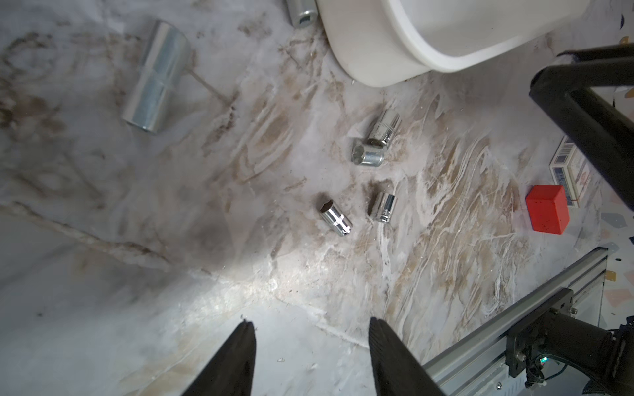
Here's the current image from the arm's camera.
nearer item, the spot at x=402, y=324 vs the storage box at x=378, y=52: the storage box at x=378, y=52
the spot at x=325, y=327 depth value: 18 cm
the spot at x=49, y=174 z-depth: 10 cm
